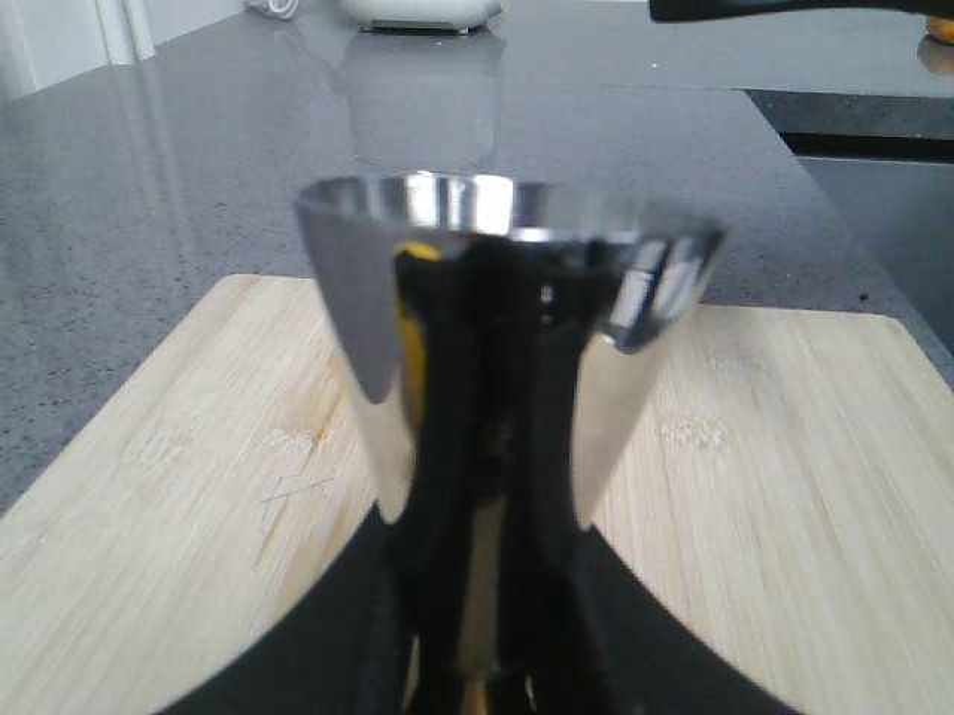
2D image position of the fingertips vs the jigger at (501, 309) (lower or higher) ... lower
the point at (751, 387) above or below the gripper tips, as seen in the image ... above
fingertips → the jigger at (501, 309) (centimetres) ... 6.4
